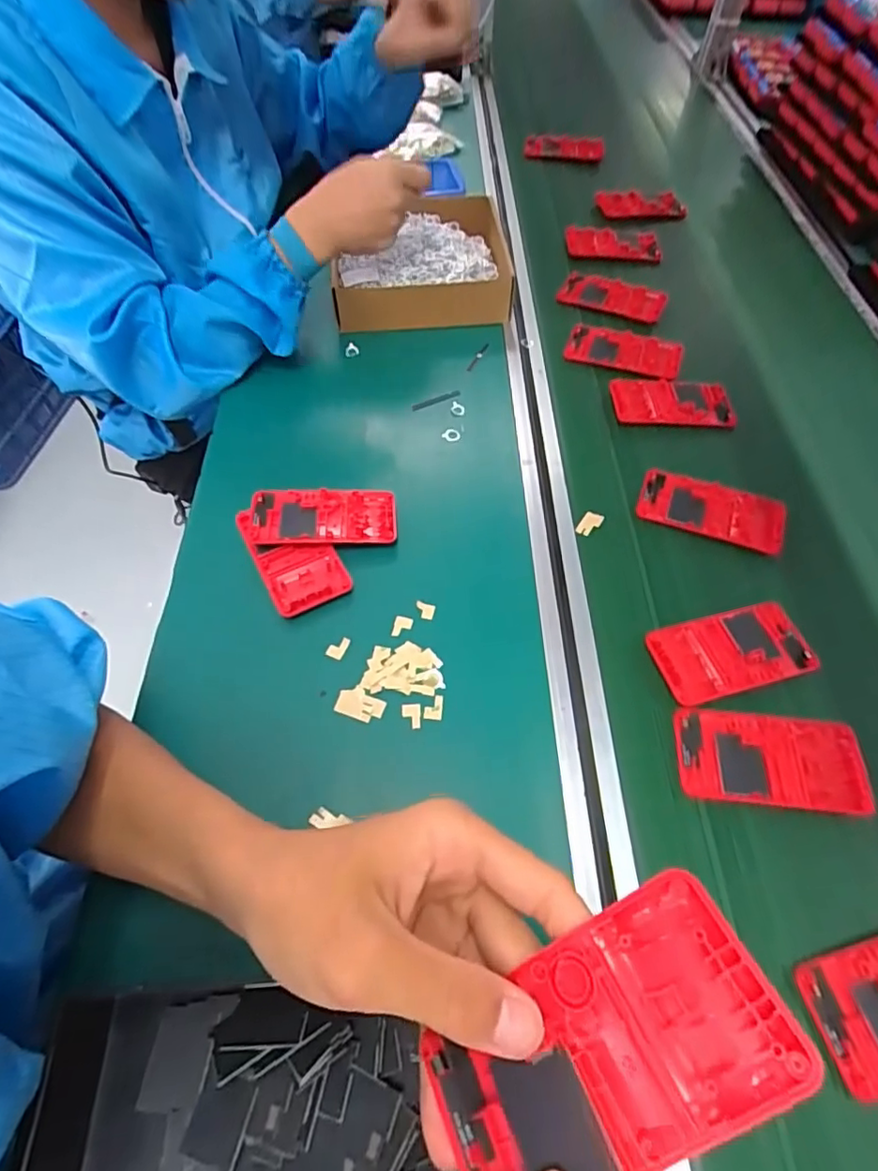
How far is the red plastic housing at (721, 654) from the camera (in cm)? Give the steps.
Edges: (660, 672), (800, 631)
Real size ≈ 11.0 cm
Size in the image = √((800 - 660)² + (672 - 631)²) = 146 px
Focal length ≈ 580 px
Depth = focal length · real size / size in the image = 580 · 11.0 / 146 = 43.7 cm
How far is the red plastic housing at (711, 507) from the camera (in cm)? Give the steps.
Edges: (639, 490), (785, 533)
Real size ≈ 13.6 cm
Size in the image = √((785 - 639)² + (533 - 490)²) = 152 px
Depth = focal length · real size / size in the image = 580 · 13.6 / 152 = 51.9 cm
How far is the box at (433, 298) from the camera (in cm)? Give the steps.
Edges: (330, 265), (512, 264)
Real size ≈ 21.4 cm
Size in the image = √((512 - 330)² + (265 - 264)²) = 182 px
Depth = focal length · real size / size in the image = 580 · 21.4 / 182 = 68.2 cm
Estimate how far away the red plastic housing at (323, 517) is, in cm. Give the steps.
Edges: (250, 517), (396, 517)
Real size ≈ 12.5 cm
Size in the image = 396 - 250 = 146 px
Depth = focal length · real size / size in the image = 580 · 12.5 / 146 = 49.7 cm
